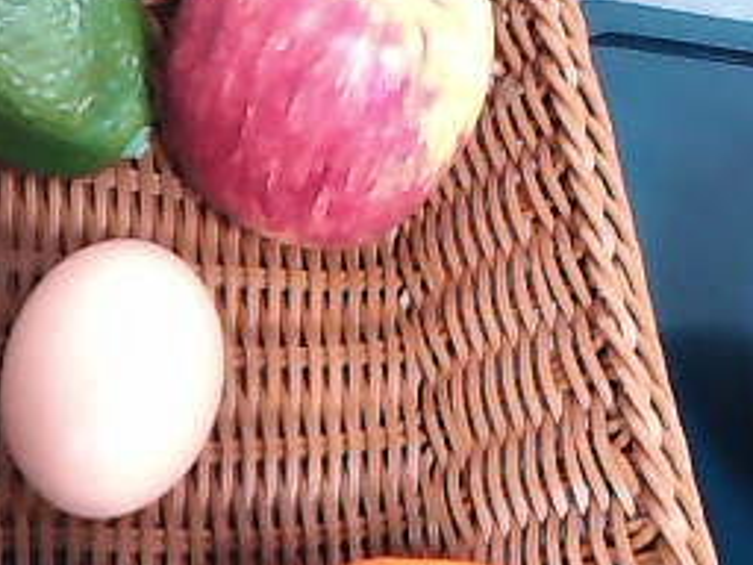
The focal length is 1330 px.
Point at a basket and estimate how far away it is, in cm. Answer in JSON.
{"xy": [445, 389], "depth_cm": 32.3}
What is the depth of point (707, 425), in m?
0.371
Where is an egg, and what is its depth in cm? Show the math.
Position in the image: (116, 342)
Endpoints: (111, 242), (111, 516)
Span in the image = 516 - 242 = 274 px
True span ≈ 5.6 cm
Distance from the camera = focal length × true span / span in the image = 1330 × 5.6 / 274 = 27.2 cm
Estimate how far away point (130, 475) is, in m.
0.256
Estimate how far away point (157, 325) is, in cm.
26.3
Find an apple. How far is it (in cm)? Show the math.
Position in the image: (333, 27)
Endpoints: (177, 11), (469, 128)
Span in the image = √((469 - 177)² + (128 - 11)²) = 315 px
True span ≈ 6.7 cm
Distance from the camera = focal length × true span / span in the image = 1330 × 6.7 / 315 = 28.3 cm
